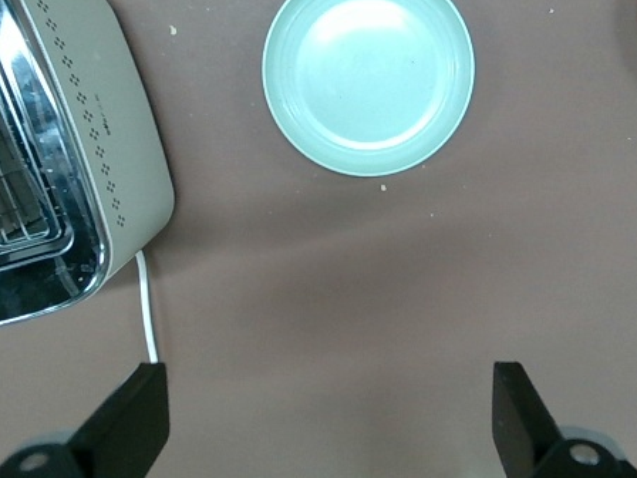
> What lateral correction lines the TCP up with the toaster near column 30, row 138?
Left by 8.2 in
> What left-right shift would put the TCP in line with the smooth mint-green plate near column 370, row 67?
Right by 0.5 in
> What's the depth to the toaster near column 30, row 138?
13.9 in
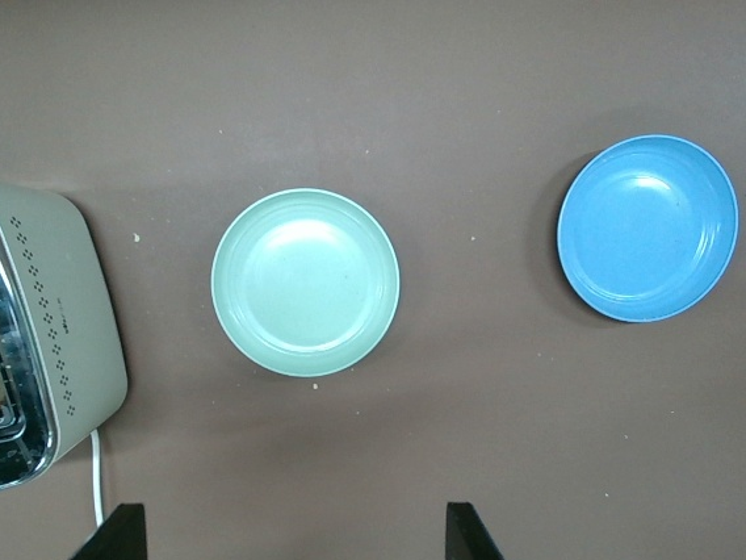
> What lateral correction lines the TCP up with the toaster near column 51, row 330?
Left by 8.5 in
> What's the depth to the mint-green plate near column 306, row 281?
21.9 in
